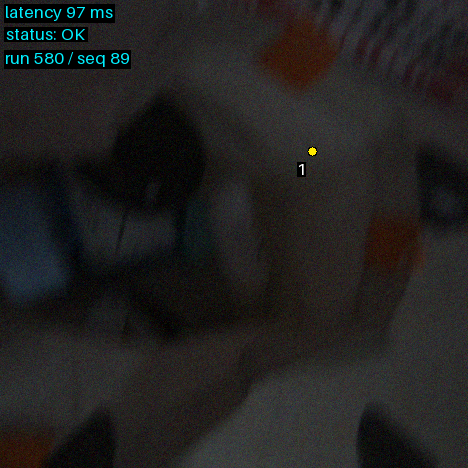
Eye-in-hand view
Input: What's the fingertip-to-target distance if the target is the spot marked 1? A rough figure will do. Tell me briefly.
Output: Distance from the fingertips to the spot marked 1: 21 centimetres.
